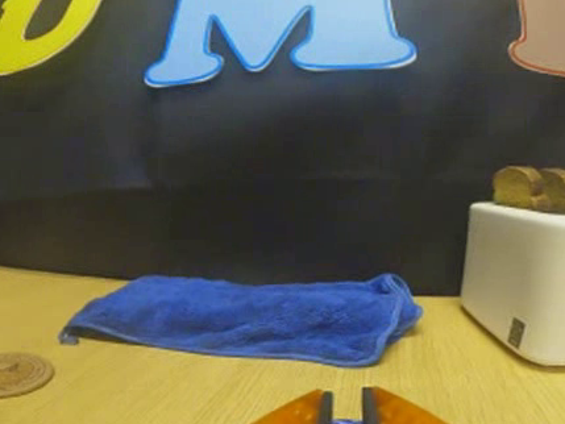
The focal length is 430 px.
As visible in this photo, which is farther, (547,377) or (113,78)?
(113,78)

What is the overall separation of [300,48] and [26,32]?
1.745ft

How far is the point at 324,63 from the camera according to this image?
504mm

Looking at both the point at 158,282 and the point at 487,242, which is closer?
the point at 487,242

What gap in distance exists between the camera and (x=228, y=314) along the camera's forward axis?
0.39 meters

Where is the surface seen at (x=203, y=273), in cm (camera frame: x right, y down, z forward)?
(-11.4, 9.8, 58.1)

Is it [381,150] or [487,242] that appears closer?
[487,242]

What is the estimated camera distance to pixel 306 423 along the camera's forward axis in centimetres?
10.9

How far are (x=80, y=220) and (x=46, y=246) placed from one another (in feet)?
0.33

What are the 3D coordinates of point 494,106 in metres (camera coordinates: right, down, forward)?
(0.266, -0.160, 0.466)

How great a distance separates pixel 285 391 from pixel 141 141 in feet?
1.45

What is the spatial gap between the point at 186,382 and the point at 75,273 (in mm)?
437

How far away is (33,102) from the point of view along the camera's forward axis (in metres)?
0.60

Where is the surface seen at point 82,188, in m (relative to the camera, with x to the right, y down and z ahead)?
(-0.317, -0.046, 0.602)

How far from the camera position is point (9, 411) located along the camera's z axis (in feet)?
0.72

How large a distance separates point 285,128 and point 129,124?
23.5 cm

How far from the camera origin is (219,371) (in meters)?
0.32

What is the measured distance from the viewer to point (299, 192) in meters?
0.53

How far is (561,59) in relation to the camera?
43.6cm

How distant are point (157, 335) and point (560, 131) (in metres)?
0.56

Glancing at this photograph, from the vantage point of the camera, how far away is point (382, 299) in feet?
1.33

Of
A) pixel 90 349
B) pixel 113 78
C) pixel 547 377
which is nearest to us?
pixel 547 377

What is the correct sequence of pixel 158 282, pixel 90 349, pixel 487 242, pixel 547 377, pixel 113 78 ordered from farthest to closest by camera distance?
pixel 113 78
pixel 158 282
pixel 487 242
pixel 90 349
pixel 547 377
